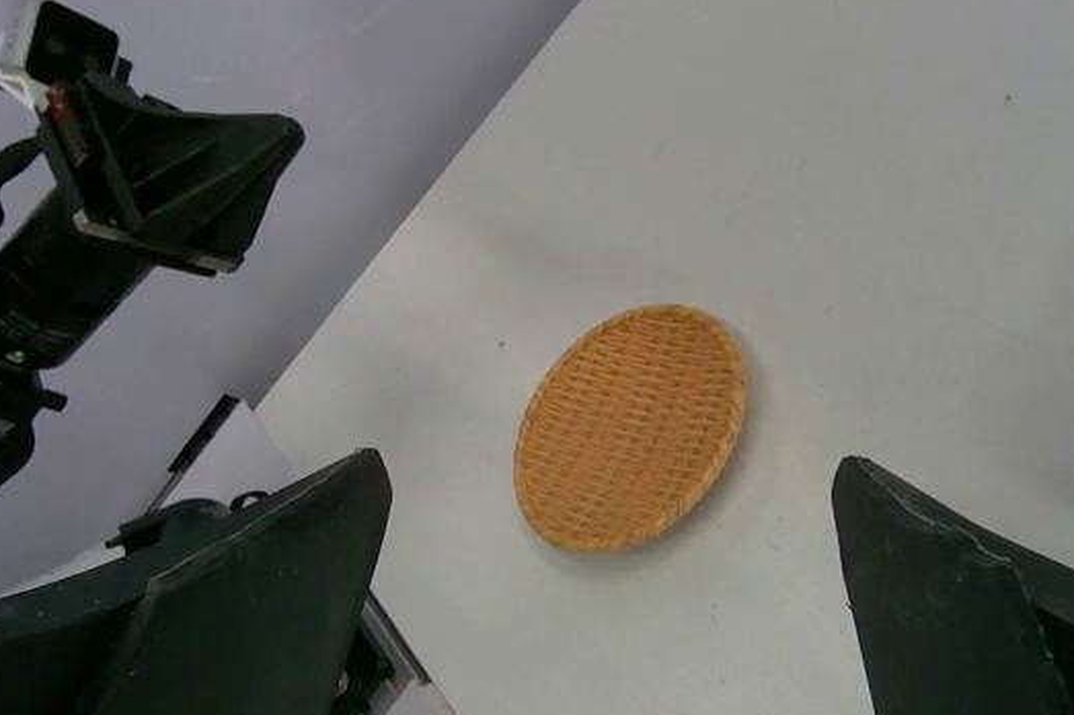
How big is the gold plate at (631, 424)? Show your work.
Real span: about 18.0 cm
Edges: (531, 525), (726, 331)
Span in pixels = sqrt((726 - 531)^2 + (525 - 331)^2) = 275 px
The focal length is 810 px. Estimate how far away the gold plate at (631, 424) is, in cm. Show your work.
Depth = focal length * real span / span in pixels = 810 * 18.0 / 275 = 53.0 cm
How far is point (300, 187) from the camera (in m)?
0.801
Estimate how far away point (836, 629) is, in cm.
41.6
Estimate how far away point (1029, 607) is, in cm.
7.9
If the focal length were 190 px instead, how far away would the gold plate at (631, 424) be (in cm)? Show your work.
Depth = focal length * real span / span in pixels = 190 * 18.0 / 275 = 12.4 cm
